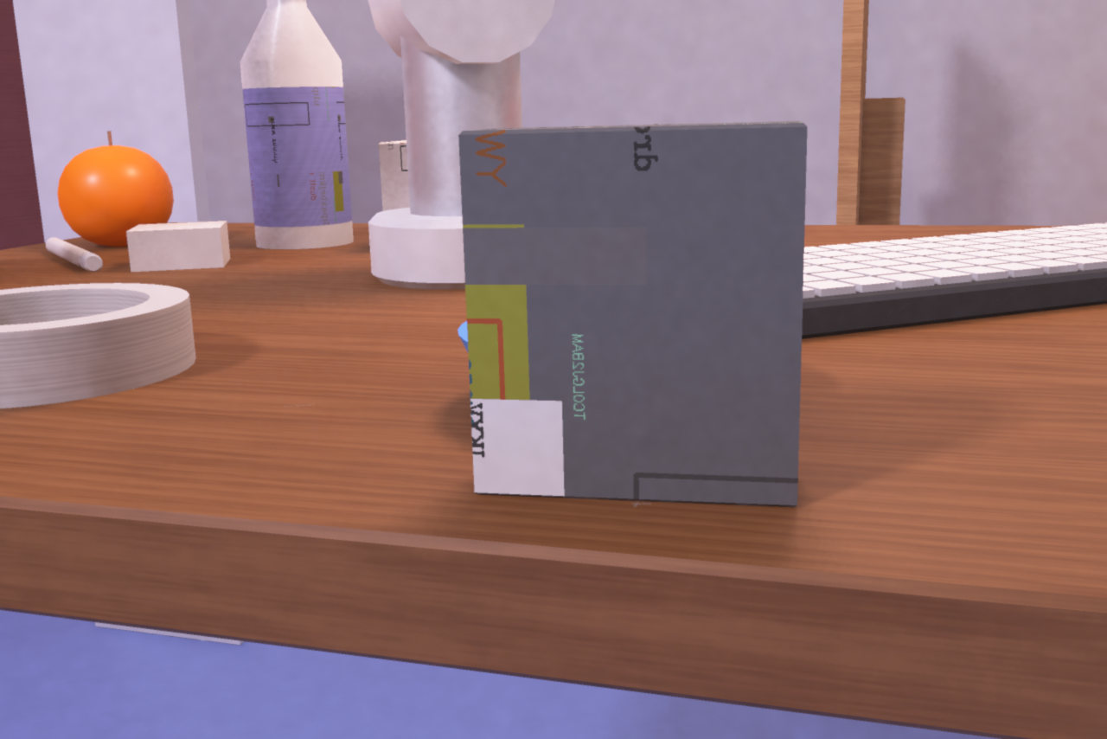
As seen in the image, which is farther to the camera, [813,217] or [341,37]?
[341,37]

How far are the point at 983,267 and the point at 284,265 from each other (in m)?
0.398

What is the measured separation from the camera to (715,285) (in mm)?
231

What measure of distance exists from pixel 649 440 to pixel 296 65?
21.78 inches

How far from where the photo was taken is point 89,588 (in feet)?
0.842

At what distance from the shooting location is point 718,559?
0.699 feet

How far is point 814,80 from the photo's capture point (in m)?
2.797

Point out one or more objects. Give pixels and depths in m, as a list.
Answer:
- block [178,246]: 0.651 m

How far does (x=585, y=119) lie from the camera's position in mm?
3013

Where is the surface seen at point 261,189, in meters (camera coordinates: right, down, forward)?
(-0.197, -0.122, 0.738)

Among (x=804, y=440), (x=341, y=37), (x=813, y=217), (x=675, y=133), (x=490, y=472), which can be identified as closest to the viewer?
(x=675, y=133)

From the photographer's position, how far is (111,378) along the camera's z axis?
356mm

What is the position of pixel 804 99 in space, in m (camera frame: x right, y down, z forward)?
(0.647, -0.696, 2.815)

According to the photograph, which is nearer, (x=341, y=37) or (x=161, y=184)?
(x=161, y=184)

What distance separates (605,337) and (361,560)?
0.232ft

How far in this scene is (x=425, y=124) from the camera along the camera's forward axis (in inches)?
21.89

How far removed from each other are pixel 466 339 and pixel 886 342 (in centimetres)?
17.4

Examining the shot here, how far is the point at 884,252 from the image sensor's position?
1.707ft
